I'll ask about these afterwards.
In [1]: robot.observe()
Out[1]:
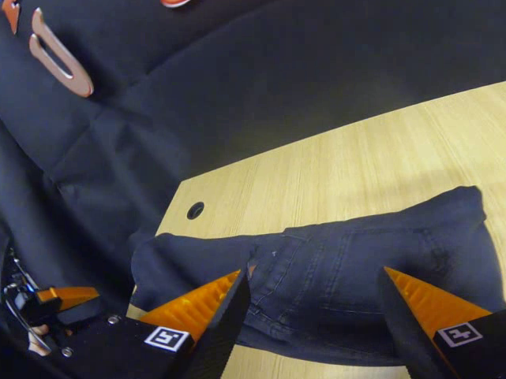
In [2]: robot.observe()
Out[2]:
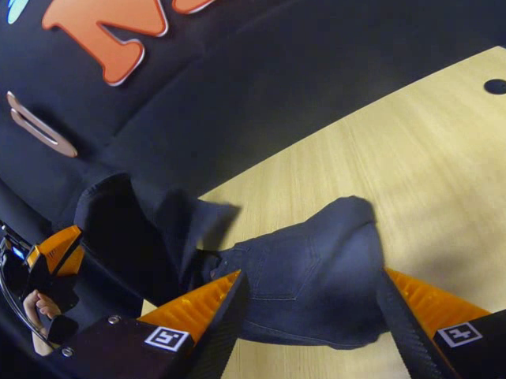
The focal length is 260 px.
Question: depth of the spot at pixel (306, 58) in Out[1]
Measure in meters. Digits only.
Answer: 0.329

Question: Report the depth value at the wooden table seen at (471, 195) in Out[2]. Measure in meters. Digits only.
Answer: 0.220

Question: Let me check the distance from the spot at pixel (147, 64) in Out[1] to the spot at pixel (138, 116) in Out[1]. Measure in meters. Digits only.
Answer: 0.140

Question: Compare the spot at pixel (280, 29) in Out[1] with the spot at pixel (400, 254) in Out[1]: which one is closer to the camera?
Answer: spot at pixel (400, 254) in Out[1]

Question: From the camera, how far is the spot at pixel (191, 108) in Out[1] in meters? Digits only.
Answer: 0.441

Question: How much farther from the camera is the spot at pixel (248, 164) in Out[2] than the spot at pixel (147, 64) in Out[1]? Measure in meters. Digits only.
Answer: 0.246

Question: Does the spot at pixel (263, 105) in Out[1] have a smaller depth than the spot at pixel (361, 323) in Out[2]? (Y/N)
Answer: N.

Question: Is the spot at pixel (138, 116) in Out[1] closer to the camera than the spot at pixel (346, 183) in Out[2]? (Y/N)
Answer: N.

